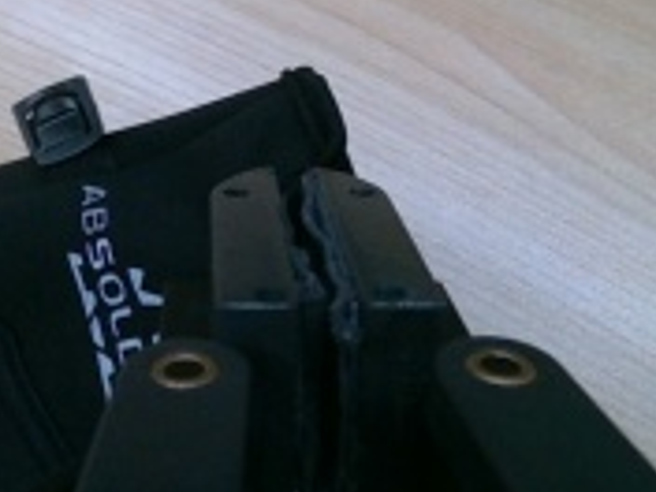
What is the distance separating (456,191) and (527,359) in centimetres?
13.3

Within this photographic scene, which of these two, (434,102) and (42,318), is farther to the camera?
(434,102)

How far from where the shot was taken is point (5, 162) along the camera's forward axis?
20.2 cm

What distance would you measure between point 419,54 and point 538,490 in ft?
0.566

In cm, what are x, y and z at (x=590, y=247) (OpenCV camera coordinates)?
(6.2, 0.0, 20.5)

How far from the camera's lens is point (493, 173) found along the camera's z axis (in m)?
0.209

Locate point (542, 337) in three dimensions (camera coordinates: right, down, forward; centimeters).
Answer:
(4.9, 2.1, 19.7)

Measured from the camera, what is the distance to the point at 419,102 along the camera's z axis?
214 mm

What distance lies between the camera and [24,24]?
0.706ft

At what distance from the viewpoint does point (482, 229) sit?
0.672 feet

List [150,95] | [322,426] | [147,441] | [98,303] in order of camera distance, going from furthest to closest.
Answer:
[150,95]
[98,303]
[322,426]
[147,441]

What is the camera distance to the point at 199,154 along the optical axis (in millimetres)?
202

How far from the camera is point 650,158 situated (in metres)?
0.213

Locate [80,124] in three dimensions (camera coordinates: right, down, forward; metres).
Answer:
(-0.064, -0.031, 0.201)

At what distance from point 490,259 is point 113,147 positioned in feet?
0.319

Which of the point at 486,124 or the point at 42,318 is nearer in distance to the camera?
the point at 42,318

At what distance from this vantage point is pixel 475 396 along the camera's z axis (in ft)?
0.233

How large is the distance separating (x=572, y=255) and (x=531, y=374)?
0.136 m

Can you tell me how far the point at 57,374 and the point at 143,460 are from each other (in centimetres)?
13.4

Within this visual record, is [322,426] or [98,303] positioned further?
[98,303]

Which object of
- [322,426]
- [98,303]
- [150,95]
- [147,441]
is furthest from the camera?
[150,95]

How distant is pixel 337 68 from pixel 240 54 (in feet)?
0.087

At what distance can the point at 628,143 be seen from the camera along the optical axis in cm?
21.4
